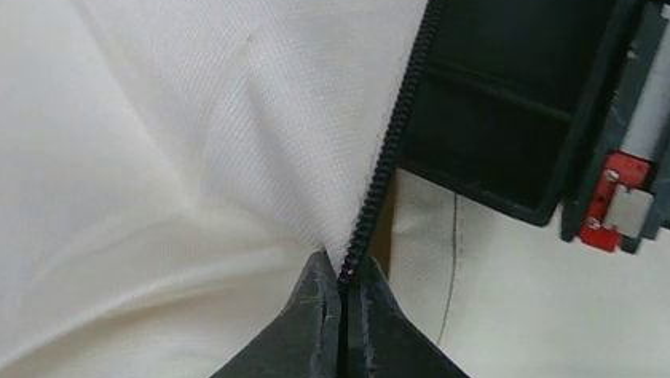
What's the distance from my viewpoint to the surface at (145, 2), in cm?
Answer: 21.1 centimetres or so.
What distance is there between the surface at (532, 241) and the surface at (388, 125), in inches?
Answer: I'd say 4.6 inches.
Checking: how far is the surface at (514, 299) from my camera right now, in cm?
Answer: Close to 25.6 centimetres.
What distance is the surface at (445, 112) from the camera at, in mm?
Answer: Close to 163 millimetres.
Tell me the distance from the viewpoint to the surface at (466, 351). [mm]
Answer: It's about 252 millimetres away.
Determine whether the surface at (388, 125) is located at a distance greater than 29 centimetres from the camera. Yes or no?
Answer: no
